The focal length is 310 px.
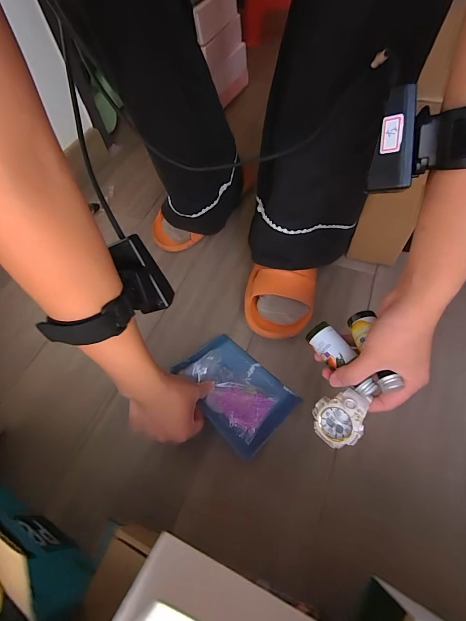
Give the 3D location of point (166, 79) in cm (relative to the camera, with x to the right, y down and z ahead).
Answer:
(-8.1, -28.3, 38.1)

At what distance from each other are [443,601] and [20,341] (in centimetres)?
61.5

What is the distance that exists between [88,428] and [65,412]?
45 millimetres

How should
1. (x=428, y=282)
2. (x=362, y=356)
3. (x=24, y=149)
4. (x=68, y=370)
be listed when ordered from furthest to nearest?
(x=68, y=370) → (x=362, y=356) → (x=428, y=282) → (x=24, y=149)

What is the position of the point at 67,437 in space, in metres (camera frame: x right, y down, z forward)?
(-0.217, 0.166, 0.406)

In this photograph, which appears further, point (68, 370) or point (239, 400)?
point (68, 370)

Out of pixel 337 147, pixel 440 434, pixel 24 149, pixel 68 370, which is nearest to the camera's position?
pixel 24 149

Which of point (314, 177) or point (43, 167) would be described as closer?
point (43, 167)

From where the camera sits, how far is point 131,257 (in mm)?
264

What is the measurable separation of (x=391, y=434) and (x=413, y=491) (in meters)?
0.059

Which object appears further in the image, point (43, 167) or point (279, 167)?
point (279, 167)

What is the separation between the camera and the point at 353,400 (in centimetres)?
28.2

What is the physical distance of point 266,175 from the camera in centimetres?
43.2

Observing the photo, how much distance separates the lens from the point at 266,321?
1.450ft

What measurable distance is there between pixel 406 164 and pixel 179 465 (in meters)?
0.383

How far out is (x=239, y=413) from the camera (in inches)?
15.00

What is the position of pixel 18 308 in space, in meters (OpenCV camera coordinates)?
(-0.359, -0.004, 0.520)

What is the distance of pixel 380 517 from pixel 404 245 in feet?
1.178

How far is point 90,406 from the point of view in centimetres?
42.5

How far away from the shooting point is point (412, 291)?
0.249 meters

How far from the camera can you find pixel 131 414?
33.8 centimetres

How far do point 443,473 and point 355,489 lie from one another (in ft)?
0.344

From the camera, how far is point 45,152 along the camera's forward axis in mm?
172
